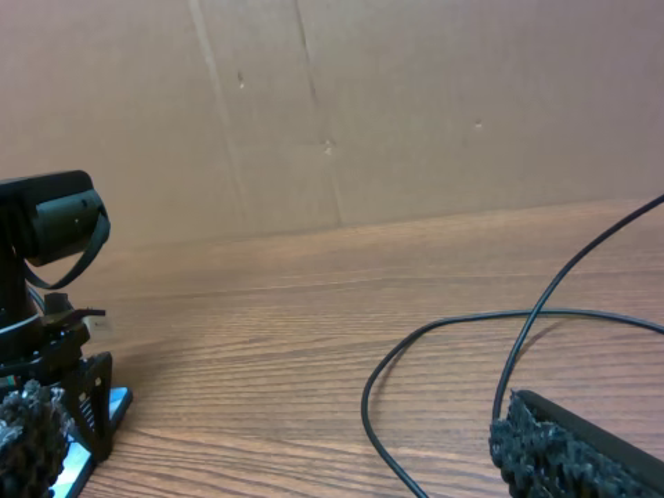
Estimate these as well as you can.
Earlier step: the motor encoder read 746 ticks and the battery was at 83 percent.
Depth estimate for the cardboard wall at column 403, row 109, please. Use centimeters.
I'd say 57.7cm.

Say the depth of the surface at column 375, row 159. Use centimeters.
I'd say 61.3cm.

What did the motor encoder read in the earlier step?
The motor encoder read 746 ticks.

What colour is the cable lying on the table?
Black

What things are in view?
A wood-grain table, a tan wall, a cable, a dark robotic device on the left and dark rough-textured gripper fingers.

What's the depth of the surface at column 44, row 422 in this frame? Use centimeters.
Approximately 8.0cm.

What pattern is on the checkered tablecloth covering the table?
There's no tablecloth; the surface is bare wood grain.

